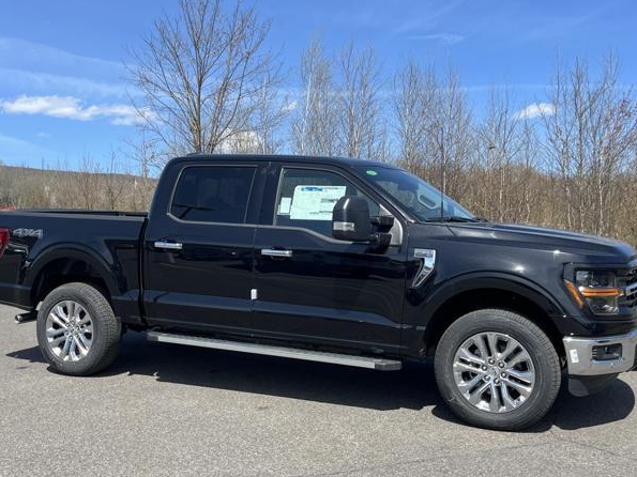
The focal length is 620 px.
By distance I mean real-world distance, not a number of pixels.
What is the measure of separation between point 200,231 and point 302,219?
0.95 metres

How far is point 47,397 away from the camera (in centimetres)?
532

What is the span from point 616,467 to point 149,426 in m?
3.19

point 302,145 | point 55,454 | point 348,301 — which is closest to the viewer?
point 55,454

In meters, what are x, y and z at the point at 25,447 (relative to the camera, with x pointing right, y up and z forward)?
(-1.98, -1.41, 4.21)

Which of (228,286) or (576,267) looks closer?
(576,267)

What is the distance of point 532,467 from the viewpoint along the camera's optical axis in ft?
12.7

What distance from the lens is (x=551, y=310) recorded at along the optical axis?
4.38 metres

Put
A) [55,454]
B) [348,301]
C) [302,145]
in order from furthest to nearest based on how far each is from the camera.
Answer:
[302,145] → [348,301] → [55,454]

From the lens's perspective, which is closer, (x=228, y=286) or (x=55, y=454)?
(x=55, y=454)

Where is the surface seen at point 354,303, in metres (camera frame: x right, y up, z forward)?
(0.29, -0.51, 4.91)

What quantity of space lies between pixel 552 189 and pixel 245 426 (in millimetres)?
10542

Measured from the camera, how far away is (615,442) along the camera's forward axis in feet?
14.2

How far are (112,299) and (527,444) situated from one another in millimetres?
3795

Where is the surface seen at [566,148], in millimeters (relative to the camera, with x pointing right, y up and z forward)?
(5212, 1898, 12969)

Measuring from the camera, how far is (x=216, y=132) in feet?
45.6

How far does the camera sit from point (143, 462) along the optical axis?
3928 mm

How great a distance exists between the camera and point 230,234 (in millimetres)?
5350

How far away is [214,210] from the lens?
18.3 ft

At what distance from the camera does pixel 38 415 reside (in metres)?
4.85

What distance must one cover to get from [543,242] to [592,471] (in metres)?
1.56

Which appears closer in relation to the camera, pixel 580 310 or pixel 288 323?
pixel 580 310

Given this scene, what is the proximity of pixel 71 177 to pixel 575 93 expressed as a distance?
13764mm
